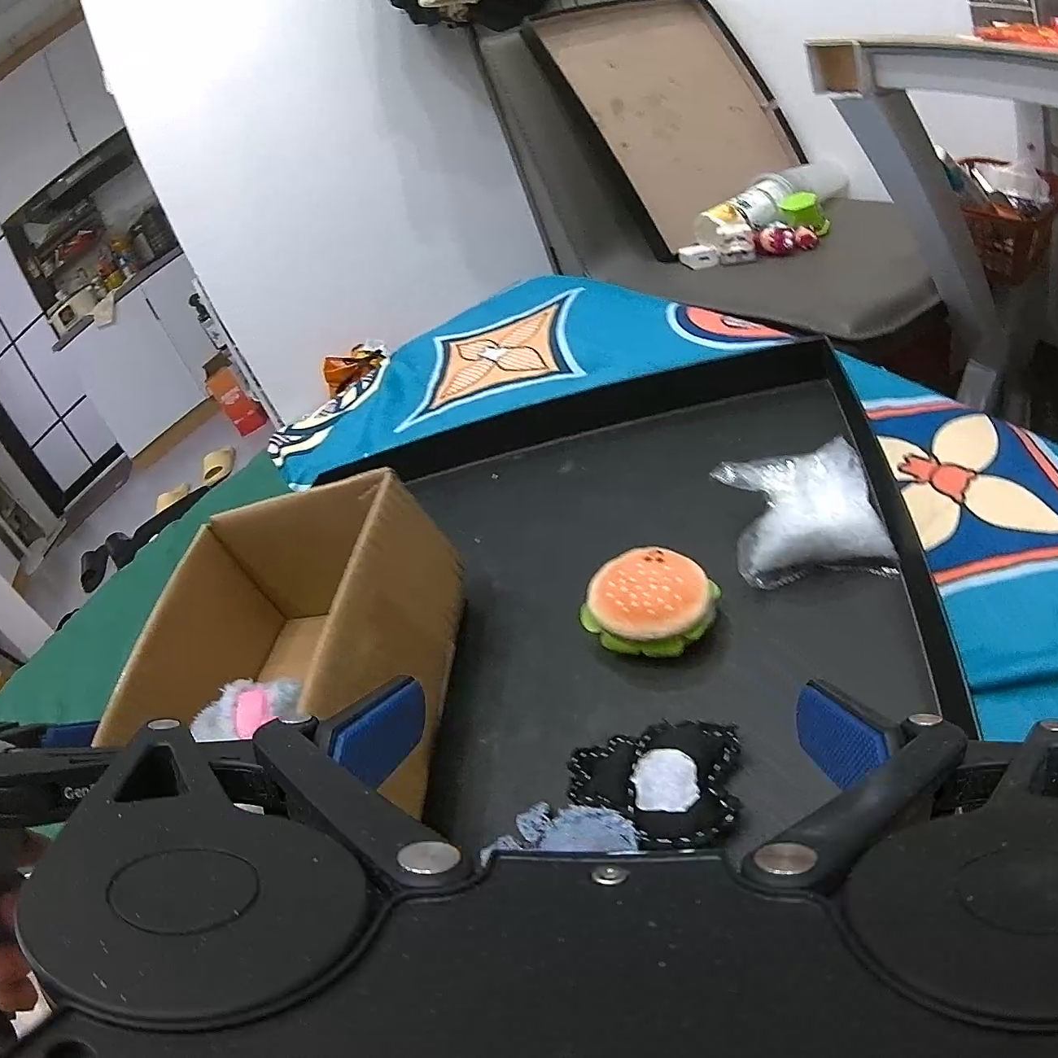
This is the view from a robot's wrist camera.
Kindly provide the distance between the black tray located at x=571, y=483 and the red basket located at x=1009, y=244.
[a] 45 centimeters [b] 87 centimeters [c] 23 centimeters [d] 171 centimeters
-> [a]
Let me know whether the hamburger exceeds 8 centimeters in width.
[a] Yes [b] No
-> [b]
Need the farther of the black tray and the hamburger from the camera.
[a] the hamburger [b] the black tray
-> [b]
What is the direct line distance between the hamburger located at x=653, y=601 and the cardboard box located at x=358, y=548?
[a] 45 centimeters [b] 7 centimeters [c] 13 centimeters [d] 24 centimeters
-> [c]
